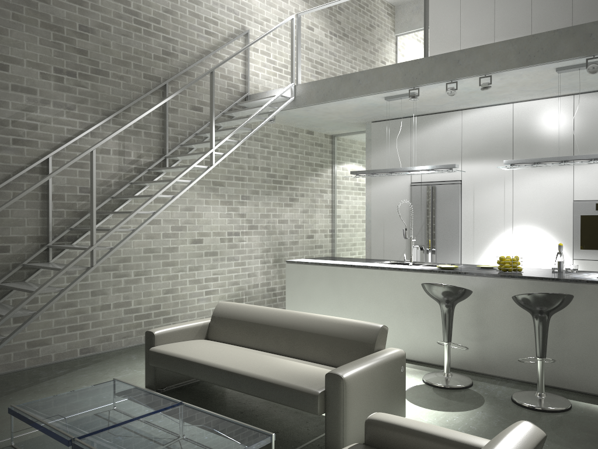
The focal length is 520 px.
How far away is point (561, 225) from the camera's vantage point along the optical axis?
6271mm

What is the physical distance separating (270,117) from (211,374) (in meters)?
3.69

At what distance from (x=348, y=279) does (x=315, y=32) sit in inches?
191

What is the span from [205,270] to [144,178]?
1524 mm

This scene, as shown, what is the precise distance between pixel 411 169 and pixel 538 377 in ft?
9.12

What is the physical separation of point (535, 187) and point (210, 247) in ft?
14.0

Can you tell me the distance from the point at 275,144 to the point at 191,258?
2357 millimetres

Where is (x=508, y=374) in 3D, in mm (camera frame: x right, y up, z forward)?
(1958, -1397, 4829)

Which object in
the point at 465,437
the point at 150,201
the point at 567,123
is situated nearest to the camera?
the point at 465,437

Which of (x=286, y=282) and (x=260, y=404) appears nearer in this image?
(x=260, y=404)

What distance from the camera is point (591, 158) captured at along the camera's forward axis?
4.98 meters

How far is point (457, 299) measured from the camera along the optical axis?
461 centimetres

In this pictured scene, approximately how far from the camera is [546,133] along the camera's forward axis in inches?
251

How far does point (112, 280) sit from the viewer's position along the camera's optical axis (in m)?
5.89

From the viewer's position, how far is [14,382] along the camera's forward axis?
4.76 metres

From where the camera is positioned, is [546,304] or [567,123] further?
[567,123]

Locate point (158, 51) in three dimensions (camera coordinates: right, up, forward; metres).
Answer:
(-1.72, 2.13, 6.36)

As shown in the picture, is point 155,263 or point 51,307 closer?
point 51,307

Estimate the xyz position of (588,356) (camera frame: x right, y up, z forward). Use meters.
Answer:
(2.47, -1.13, 4.41)

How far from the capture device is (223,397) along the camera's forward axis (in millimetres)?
4342

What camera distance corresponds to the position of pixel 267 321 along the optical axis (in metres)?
4.46

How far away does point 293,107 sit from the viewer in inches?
275

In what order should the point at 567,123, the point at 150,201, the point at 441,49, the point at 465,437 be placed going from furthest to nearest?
1. the point at 441,49
2. the point at 567,123
3. the point at 150,201
4. the point at 465,437
